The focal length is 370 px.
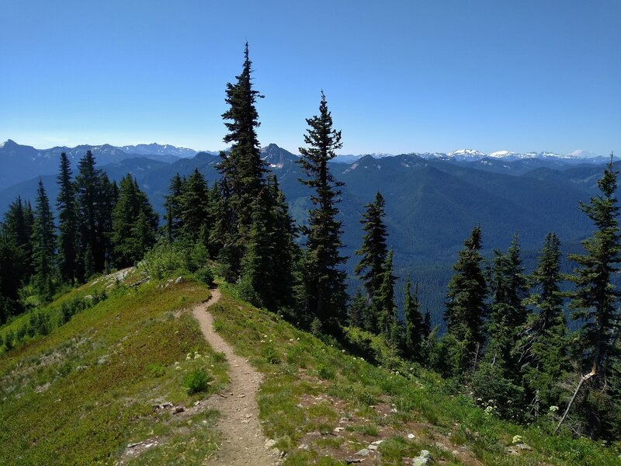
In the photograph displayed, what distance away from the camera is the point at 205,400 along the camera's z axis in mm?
12117

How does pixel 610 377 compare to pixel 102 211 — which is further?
pixel 102 211

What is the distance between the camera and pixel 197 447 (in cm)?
943

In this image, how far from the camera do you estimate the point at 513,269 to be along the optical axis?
4128 centimetres

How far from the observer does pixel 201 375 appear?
12914mm

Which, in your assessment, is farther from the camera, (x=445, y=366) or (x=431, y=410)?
(x=445, y=366)

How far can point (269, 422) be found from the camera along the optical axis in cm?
1037

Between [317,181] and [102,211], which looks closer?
[317,181]

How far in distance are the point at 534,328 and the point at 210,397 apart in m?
36.1

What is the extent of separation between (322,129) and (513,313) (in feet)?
97.9

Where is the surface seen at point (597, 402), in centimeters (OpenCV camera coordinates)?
(1616, 955, 2095)

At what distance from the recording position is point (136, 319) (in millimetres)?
23109

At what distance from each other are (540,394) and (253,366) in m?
24.8

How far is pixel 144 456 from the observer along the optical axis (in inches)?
371

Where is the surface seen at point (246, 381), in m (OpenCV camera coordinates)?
(-2.31, 5.37, 13.44)

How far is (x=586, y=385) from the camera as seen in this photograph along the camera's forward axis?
2139cm

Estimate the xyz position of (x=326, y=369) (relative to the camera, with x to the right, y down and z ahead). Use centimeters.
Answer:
(61, 522, 1425)

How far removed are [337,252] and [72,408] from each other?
2020cm

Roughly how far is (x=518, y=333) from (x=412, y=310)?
18933 mm

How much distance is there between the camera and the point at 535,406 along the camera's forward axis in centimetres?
2434

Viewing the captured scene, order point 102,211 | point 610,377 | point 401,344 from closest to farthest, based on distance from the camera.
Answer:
point 610,377 < point 401,344 < point 102,211

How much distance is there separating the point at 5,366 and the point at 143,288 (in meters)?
9.83

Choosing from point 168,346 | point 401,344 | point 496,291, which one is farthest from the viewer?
point 401,344
